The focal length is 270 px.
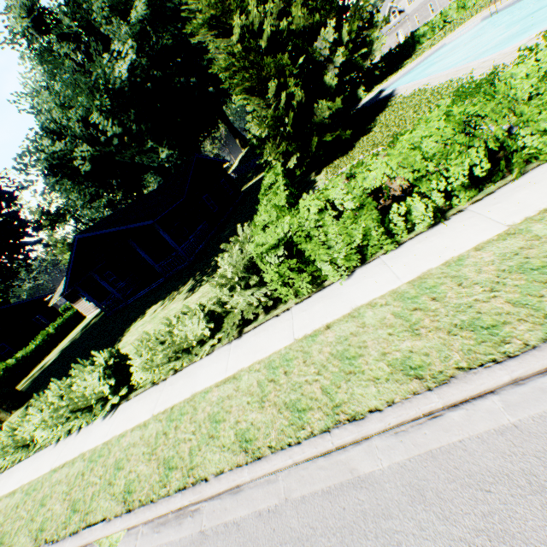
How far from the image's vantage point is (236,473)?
152 inches

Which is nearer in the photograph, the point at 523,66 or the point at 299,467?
the point at 299,467

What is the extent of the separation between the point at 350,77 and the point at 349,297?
3570cm

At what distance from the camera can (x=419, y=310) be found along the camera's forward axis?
4.08m

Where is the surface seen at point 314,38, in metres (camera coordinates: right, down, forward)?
(4.52, -25.60, 29.84)

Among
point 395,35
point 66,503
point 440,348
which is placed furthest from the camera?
point 395,35

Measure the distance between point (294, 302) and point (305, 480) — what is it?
360cm

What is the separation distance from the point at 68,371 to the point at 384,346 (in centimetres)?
1887

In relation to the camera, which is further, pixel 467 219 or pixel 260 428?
pixel 467 219

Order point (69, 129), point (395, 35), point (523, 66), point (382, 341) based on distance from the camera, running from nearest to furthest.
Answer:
point (382, 341), point (523, 66), point (69, 129), point (395, 35)

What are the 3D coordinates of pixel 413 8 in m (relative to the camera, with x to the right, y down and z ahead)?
(24.40, -46.33, 47.75)

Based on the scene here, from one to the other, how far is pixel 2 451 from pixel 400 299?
1397 centimetres

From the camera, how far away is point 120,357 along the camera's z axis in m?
8.69

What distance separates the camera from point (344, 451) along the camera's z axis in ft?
10.9

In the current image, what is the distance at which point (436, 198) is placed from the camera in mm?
5113

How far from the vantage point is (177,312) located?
11.9m

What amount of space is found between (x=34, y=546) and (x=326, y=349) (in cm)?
695

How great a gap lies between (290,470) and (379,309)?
106 inches

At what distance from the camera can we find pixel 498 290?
3.57m

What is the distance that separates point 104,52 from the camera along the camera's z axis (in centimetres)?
2459

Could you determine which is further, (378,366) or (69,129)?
(69,129)

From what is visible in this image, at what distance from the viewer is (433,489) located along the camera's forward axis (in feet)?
8.45

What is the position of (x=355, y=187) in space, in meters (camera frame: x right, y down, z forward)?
(1.55, -1.63, 5.18)
